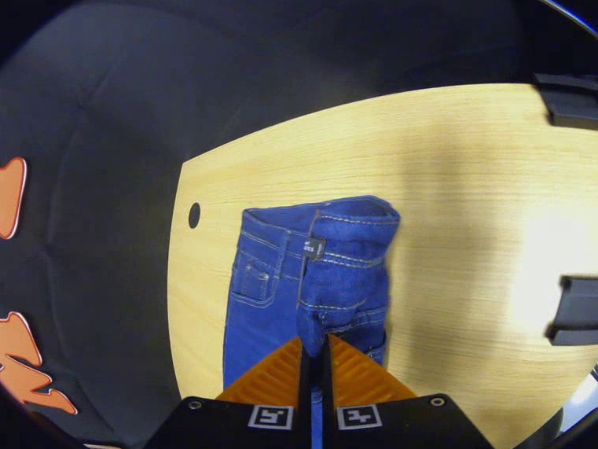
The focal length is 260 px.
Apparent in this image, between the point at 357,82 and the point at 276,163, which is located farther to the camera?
the point at 357,82

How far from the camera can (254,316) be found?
297 millimetres

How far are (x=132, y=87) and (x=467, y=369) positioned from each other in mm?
771

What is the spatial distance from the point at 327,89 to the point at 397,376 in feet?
2.332

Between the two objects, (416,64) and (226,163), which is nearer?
(226,163)

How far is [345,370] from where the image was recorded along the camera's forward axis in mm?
93

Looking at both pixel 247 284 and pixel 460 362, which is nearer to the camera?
pixel 460 362

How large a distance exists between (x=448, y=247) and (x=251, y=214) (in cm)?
24.2

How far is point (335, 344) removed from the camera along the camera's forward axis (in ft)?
0.391

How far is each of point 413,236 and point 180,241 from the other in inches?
19.25

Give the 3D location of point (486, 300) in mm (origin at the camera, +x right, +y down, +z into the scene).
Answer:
(140, 64, 140)

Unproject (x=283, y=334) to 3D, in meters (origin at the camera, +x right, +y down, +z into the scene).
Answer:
(-0.019, 0.141, 0.259)

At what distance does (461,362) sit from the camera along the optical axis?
0.140 meters

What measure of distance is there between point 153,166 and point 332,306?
56.7 centimetres

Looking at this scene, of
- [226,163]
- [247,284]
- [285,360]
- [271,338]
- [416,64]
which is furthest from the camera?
[416,64]

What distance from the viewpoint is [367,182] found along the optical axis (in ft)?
0.746

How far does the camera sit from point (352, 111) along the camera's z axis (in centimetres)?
25.1

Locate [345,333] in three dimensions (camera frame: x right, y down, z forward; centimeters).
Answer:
(3.0, 8.0, 14.7)

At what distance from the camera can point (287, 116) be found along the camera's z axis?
655 millimetres

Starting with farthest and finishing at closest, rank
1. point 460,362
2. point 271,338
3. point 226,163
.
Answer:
1. point 226,163
2. point 271,338
3. point 460,362

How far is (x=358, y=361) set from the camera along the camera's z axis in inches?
3.95

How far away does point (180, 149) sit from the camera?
22.66 inches

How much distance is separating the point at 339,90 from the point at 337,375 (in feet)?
2.370
